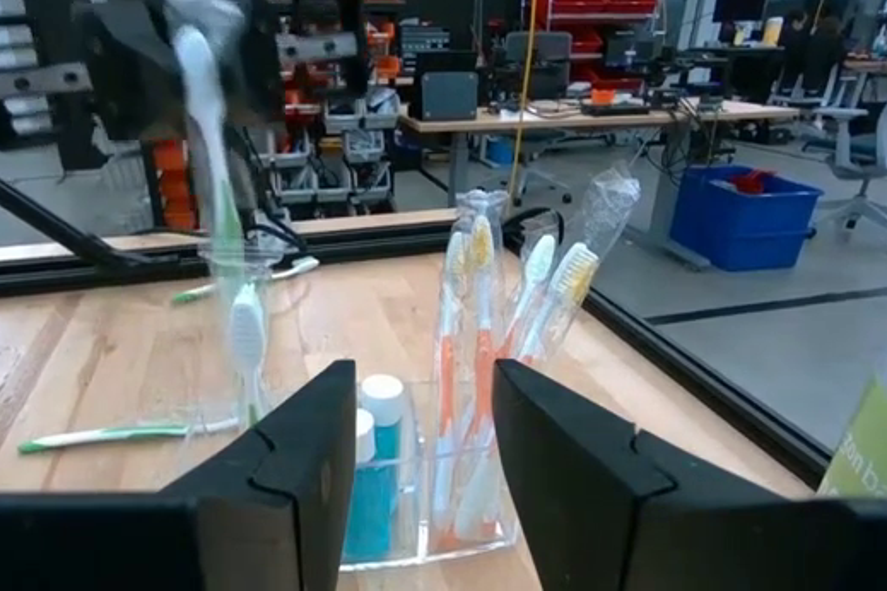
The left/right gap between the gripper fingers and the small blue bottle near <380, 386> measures 0.7 centimetres to the left.
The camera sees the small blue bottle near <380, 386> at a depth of 30.6 centimetres.
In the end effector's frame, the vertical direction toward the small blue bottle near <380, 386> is down.
